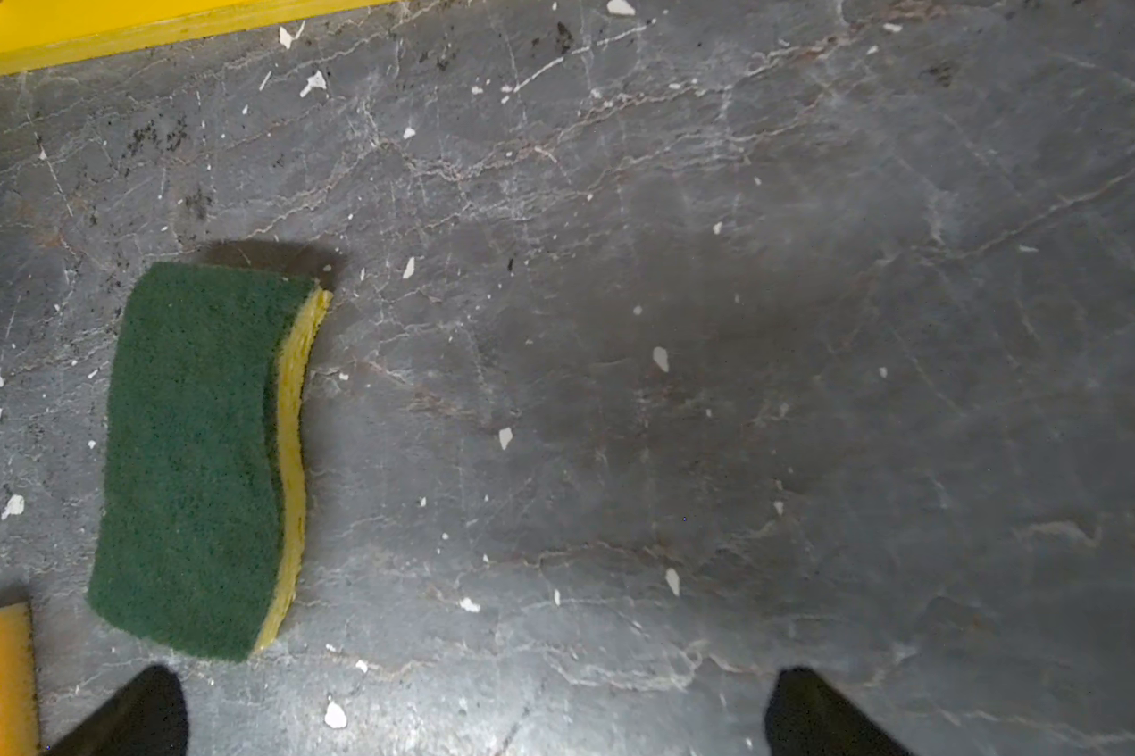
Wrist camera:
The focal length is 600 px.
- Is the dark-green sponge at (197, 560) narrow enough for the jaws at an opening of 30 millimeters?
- no
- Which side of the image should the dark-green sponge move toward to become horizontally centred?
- right
